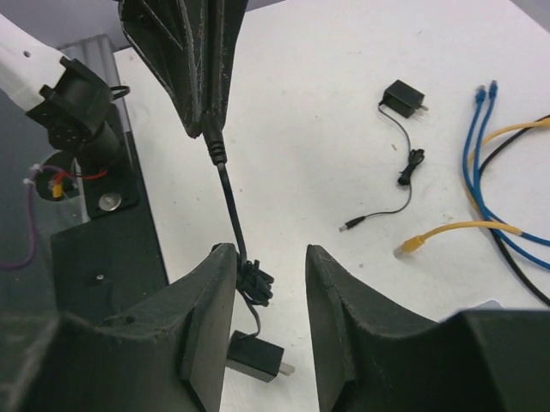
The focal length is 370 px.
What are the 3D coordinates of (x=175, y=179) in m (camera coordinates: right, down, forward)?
(-0.140, -0.037, 0.528)

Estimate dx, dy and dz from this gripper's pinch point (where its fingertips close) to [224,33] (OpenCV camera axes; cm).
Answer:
(-2.0, -9.4, 1.5)

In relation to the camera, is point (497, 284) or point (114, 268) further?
point (114, 268)

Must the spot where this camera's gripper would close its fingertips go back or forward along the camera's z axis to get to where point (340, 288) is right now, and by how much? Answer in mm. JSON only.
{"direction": "back", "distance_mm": 54}

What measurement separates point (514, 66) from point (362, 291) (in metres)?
0.654

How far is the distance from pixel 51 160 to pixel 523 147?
2.239 ft

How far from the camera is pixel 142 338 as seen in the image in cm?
4.5

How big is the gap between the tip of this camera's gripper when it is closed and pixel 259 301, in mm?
91

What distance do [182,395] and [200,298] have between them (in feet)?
0.084

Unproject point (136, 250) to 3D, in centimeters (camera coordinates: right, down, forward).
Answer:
(-17.7, 5.7, 47.8)

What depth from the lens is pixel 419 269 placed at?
0.440 meters

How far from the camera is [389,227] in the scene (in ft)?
1.536

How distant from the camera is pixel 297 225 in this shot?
0.479 meters

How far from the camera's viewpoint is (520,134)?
515mm

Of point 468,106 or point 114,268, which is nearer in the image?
point 114,268

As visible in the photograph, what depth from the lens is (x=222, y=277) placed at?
109 millimetres

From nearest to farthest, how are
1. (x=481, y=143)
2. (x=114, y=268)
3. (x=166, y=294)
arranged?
(x=166, y=294), (x=114, y=268), (x=481, y=143)

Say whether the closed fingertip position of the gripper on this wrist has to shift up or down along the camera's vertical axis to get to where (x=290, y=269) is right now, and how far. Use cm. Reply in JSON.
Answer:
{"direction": "down", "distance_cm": 5.9}

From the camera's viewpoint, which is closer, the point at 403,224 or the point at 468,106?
the point at 403,224

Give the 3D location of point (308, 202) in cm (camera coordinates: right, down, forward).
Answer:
(4.5, -0.4, 49.4)

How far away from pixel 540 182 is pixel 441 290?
0.212 meters

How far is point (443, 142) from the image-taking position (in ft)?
1.722

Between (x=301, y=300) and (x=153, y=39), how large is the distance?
1.068 feet

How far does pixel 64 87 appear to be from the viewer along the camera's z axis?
0.423 meters

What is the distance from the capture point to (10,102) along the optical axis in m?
0.630

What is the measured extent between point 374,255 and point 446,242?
0.090m

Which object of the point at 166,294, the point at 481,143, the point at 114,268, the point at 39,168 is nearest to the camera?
the point at 166,294
